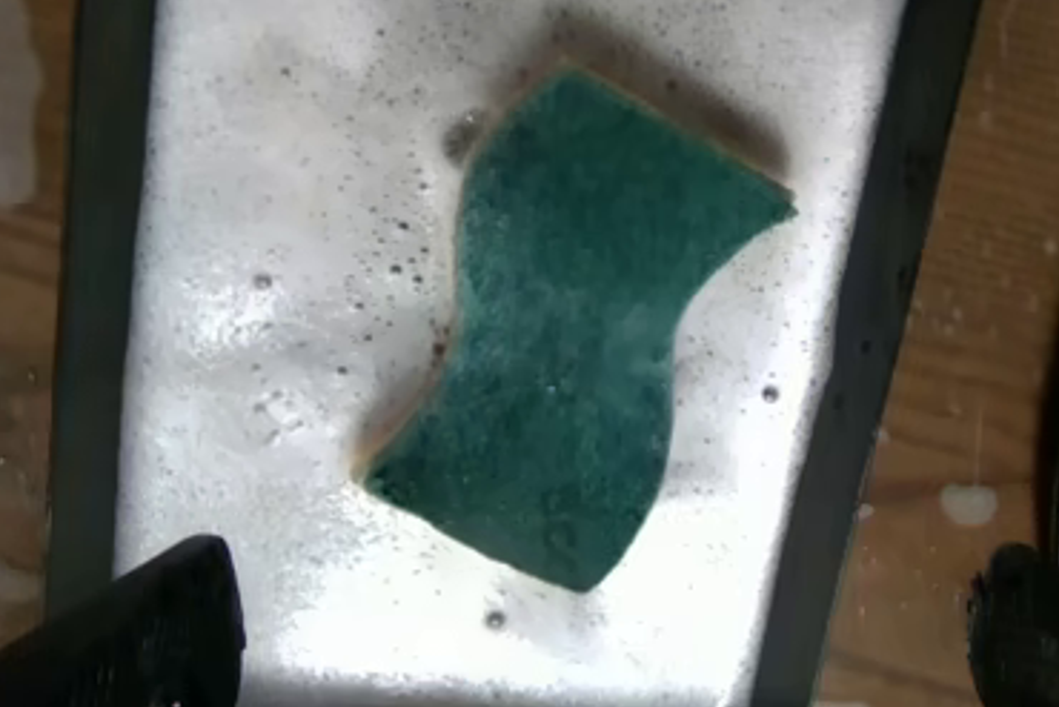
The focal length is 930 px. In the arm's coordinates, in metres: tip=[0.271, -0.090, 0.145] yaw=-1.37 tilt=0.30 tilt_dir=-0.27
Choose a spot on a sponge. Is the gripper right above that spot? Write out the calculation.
Sponge: at (579, 319)
Going straight down, the gripper lands at: (528, 300)
Error right in the image ≈ 0.012 m
Error up in the image ≈ -0.005 m
Image right, in the arm's axes = (cos(yaw), sin(yaw)) = (cos(-1.37), sin(-1.37)) = (0.199, -0.980)
Image up, in the arm's axes = (-sin(yaw), cos(yaw)) = (0.980, 0.199)
Move = error right * image right + error up * image up = 0.012 * (0.199, -0.980) + (-0.005) * (0.980, 0.199) = (-0.003, -0.013) m
Goal = tip + move = (0.271, -0.090) + (-0.003, -0.013) = (0.268, -0.103) m
Length of the move = sqrt((-0.003)^2 + (-0.013)^2) = 0.013 m
Lined up (within 0.02 m)? 0.013 < 0.02, so yes
